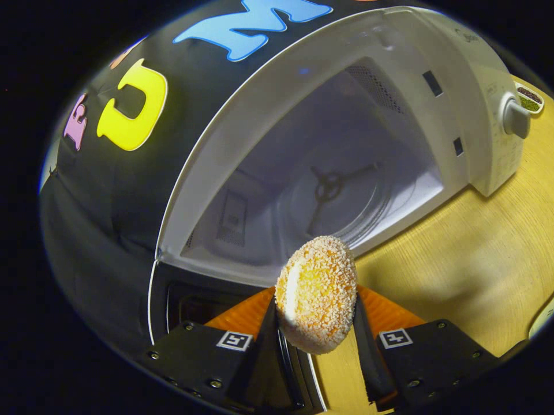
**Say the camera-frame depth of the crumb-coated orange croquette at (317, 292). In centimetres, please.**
Close to 10.1 centimetres.

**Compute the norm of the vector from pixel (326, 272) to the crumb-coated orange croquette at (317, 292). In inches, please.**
Just about 0.6 inches.

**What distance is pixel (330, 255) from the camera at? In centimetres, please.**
About 11.3 centimetres from the camera.

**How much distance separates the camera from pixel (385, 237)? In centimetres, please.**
Estimated at 21.3 centimetres.

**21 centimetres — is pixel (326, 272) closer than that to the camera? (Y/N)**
Y

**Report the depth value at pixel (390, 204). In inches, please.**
Somewhere near 8.2 inches.

